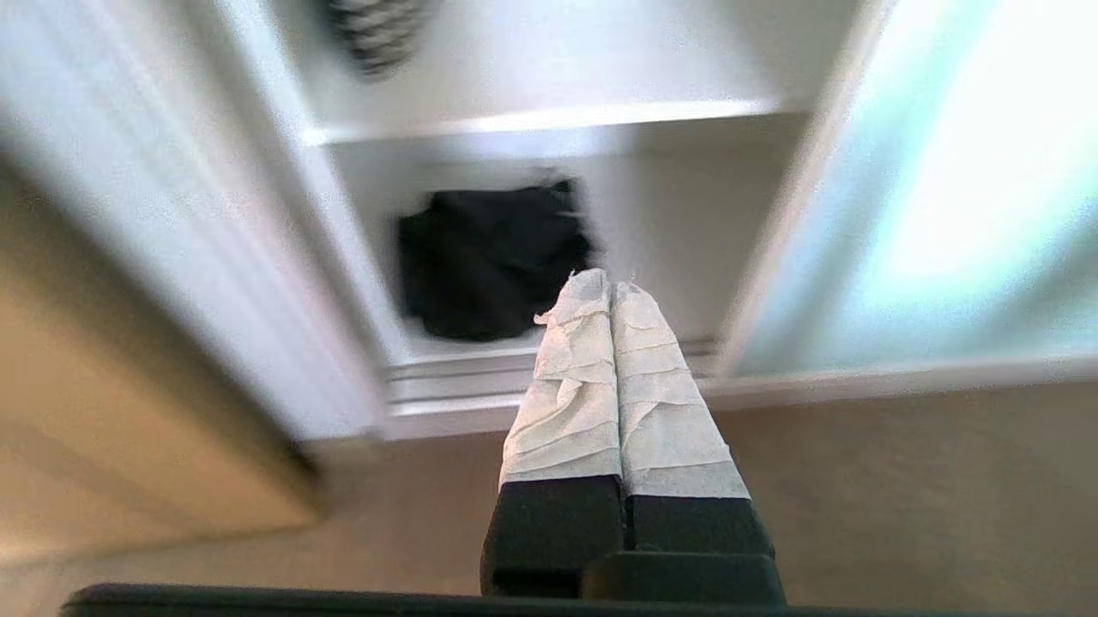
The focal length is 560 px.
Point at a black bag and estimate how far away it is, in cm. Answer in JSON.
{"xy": [493, 247], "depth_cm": 88.6}
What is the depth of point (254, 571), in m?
0.805
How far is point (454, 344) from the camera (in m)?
0.946
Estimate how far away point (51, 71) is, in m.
0.353
